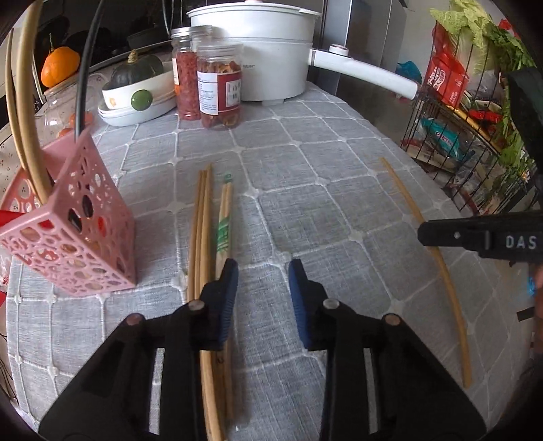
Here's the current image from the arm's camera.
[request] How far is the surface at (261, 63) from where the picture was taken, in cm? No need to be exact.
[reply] It's roughly 25 centimetres from the lens.
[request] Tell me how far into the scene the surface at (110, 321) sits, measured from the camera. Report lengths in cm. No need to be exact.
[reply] Roughly 11 centimetres.
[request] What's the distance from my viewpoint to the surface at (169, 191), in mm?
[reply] That's 184 millimetres.
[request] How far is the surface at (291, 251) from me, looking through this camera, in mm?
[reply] About 153 millimetres.
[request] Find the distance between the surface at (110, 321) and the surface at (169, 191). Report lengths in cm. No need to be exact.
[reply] 13 centimetres or so.
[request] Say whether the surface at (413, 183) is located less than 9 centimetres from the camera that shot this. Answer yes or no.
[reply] No
